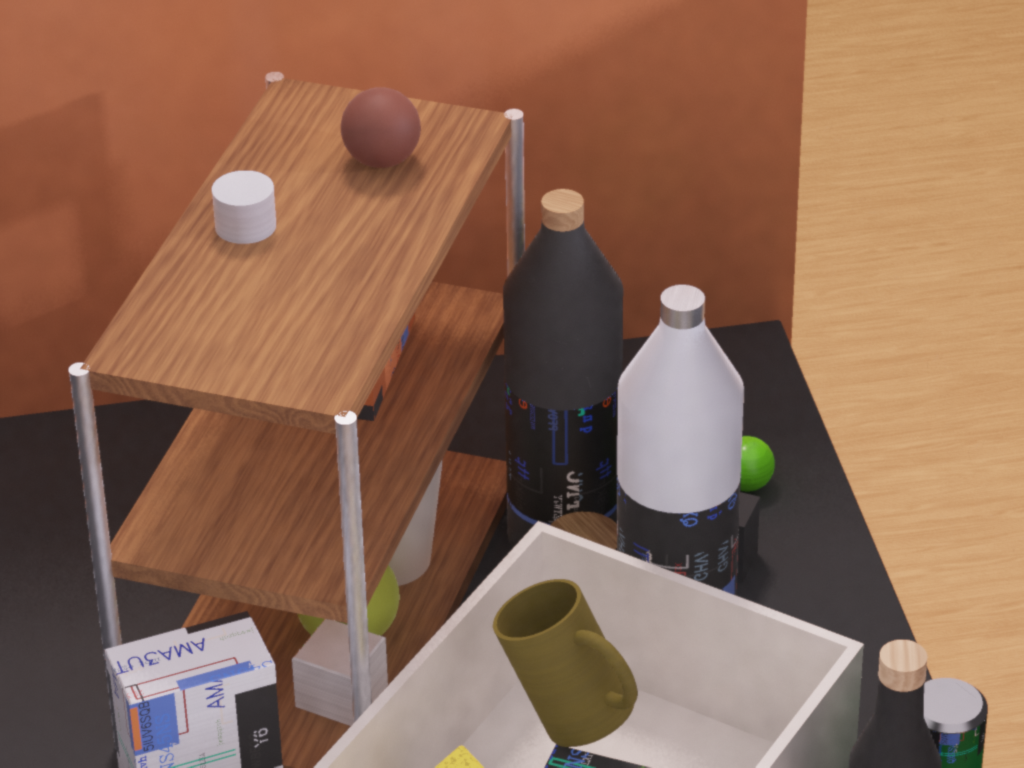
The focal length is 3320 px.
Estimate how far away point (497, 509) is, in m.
2.561
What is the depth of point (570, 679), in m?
2.238
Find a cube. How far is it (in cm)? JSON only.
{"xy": [332, 672], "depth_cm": 234.8}
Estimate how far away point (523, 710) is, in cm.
240.1
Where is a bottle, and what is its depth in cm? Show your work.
Location: (681, 448)
Opposite edges: (618, 437), (741, 441)
Apparent size = √((741 - 618)² + (441 - 437)²) = 123 px
Actual size ≈ 8.6 cm
Depth = focal length × actual size / apparent size = 3320 × 8.6 / 123 = 232.1 cm
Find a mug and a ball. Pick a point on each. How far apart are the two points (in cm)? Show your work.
Mug: at (565, 663), depth ≈ 223.2 cm
Ball: at (380, 127), depth ≈ 231.2 cm
Gap in the image plane ≈ 38.9 cm
Depth gap = 231.2 - 223.2 = 8.0 cm
Straight-line distance = √(gap in the image plane² + depth gap²) = √(38.9² + 8.0²) = 39.7 cm
